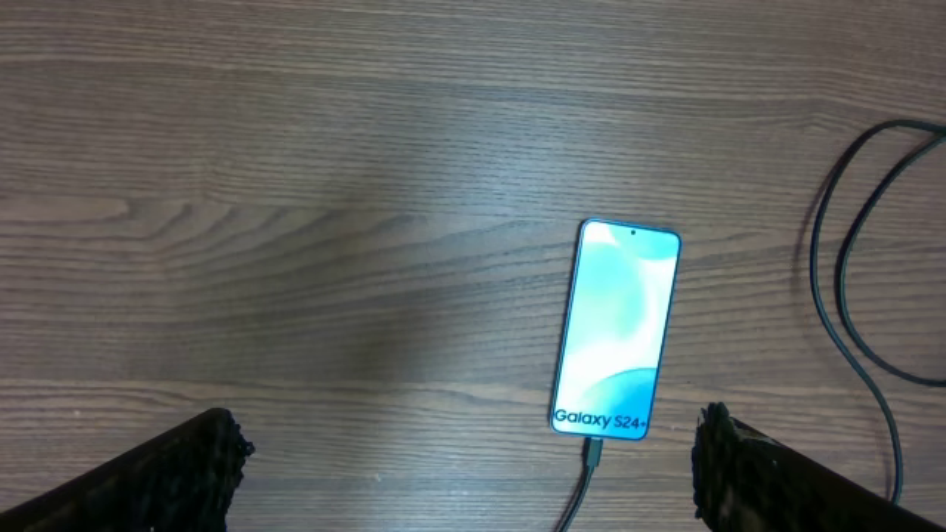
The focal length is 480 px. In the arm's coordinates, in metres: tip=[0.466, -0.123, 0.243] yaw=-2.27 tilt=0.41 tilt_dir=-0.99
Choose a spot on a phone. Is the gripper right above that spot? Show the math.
Phone: pixel (628, 253)
Spot straight below the gripper: (429, 291)
Offset right in the image ≈ 0.141 m
Offset up in the image ≈ 0.028 m
Image right, in the arm's axes = (cos(yaw), sin(yaw)) = (cos(-2.27), sin(-2.27)) = (-0.644, -0.765)
Image up, in the arm's axes = (-sin(yaw), cos(yaw)) = (0.765, -0.644)
Move = offset right × image right + offset up × image up = 0.141 × (-0.644, -0.765) + 0.028 × (0.765, -0.644) = (-0.069, -0.126) m
Target = tip + move = (0.466, -0.123) + (-0.069, -0.126) = (0.397, -0.249) m
Distance to move = √((-0.069)² + (-0.126)²) = 0.144 m
Lined up (within 0.02 m)? 0.144 ≥ 0.02, so no
